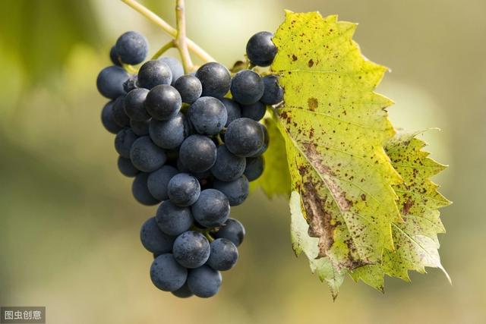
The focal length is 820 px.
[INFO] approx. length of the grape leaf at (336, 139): 10.3 cm
